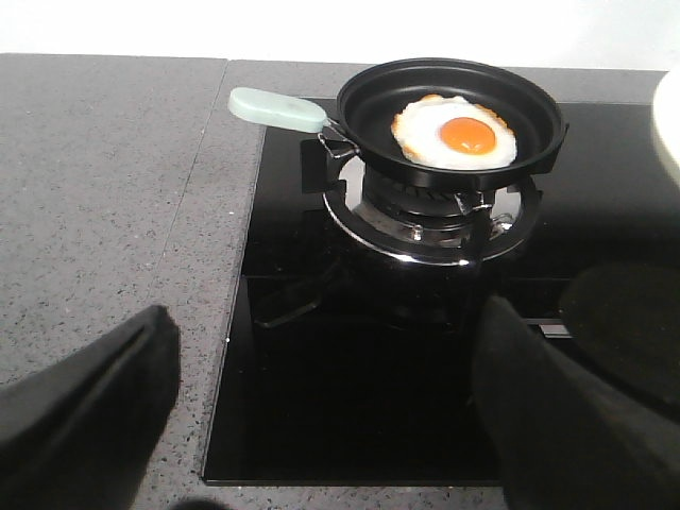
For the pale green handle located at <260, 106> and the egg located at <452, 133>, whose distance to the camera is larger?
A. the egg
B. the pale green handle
A. the egg
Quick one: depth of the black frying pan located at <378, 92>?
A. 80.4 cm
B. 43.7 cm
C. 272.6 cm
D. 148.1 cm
B. 43.7 cm
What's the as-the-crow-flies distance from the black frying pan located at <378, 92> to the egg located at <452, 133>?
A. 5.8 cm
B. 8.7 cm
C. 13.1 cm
B. 8.7 cm
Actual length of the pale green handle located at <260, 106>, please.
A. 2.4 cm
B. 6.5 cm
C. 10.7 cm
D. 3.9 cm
B. 6.5 cm
